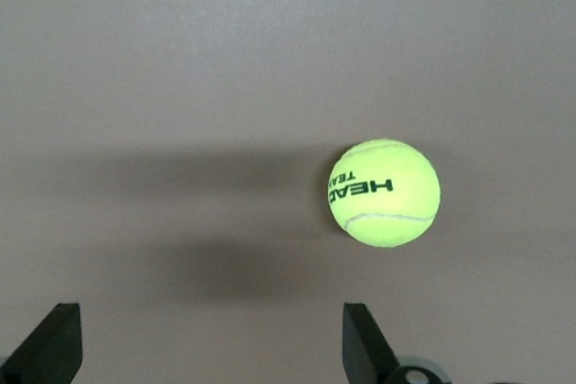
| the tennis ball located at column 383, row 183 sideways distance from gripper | 8.9cm right |
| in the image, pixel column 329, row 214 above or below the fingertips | above |
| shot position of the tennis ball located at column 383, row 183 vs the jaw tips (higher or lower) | higher |
